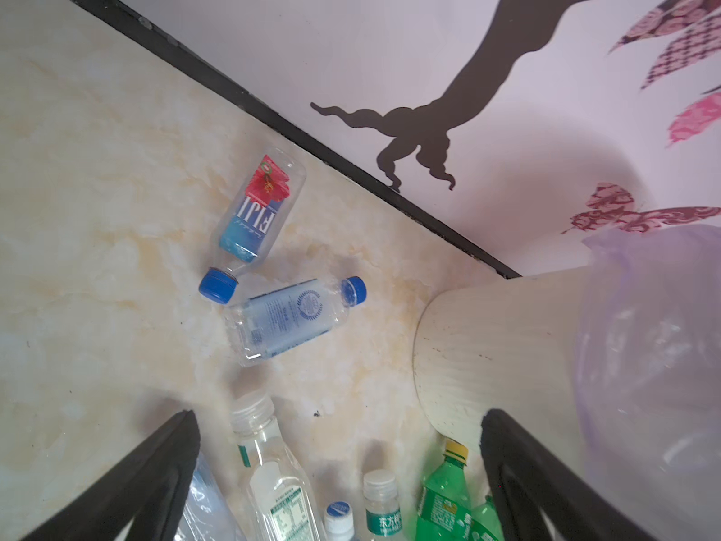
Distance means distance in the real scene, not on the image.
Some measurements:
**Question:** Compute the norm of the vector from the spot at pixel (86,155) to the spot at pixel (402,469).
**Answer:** 49.2 cm

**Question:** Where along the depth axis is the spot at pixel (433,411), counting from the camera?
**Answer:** 44.0 cm

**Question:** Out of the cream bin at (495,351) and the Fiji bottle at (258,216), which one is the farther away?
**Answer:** the cream bin

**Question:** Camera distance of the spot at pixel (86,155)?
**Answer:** 25.2 cm

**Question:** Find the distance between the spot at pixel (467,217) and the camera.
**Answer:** 56.6 cm

